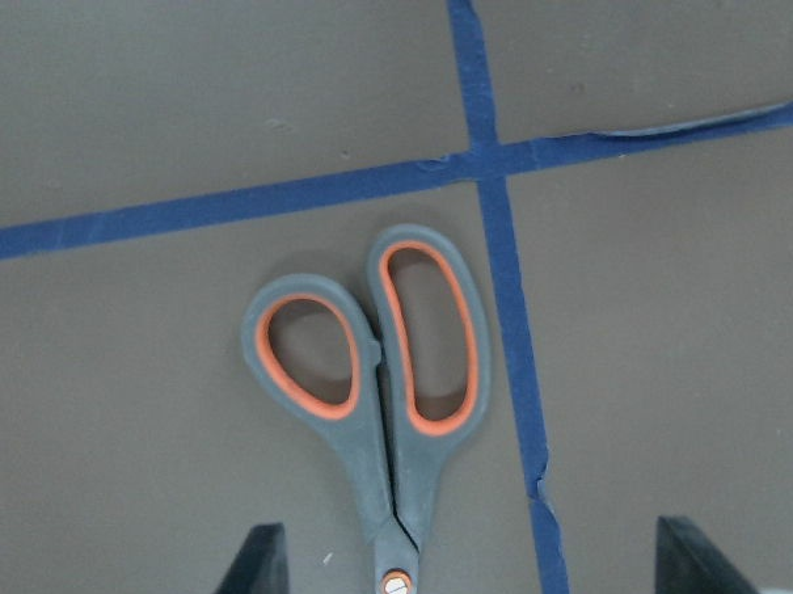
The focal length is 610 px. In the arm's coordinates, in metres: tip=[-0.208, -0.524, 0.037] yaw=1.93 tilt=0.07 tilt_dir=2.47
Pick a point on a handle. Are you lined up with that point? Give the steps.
Handle: at (424, 445)
Where the gripper would land: (449, 473)
Offset right in the image ≈ -0.009 m
Offset up in the image ≈ 0.011 m
Image right, in the arm's axes = (cos(yaw), sin(yaw)) = (cos(1.93), sin(1.93)) = (-0.352, 0.936)
Image up, in the arm's axes = (-sin(yaw), cos(yaw)) = (-0.936, -0.352)
Move = offset right × image right + offset up × image up = -0.009 × (-0.352, 0.936) + 0.011 × (-0.936, -0.352) = (-0.007, -0.012) m
New position = tip + move = (-0.208, -0.524) + (-0.007, -0.012) = (-0.215, -0.536) m
Length of the move = √((-0.007)² + (-0.012)²) = 0.014 m
Lined up (within 0.02 m)? 0.014 < 0.02, so yes
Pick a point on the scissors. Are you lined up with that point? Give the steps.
Scissors: at (395, 458)
Where the gripper would land: (449, 473)
Offset right in the image ≈ -0.019 m
Offset up in the image ≈ 0.006 m
Image right, in the arm's axes = (cos(yaw), sin(yaw)) = (cos(1.93), sin(1.93)) = (-0.352, 0.936)
Image up, in the arm's axes = (-sin(yaw), cos(yaw)) = (-0.936, -0.352)
Move = offset right × image right + offset up × image up = -0.019 × (-0.352, 0.936) + 0.006 × (-0.936, -0.352) = (0.001, -0.020) m
New position = tip + move = (-0.208, -0.524) + (0.001, -0.020) = (-0.207, -0.544) m
Length of the move = √(0.001² + (-0.020)²) = 0.02002 m
Lined up (within 0.02 m)? 0.02002 ≥ 0.02, so no
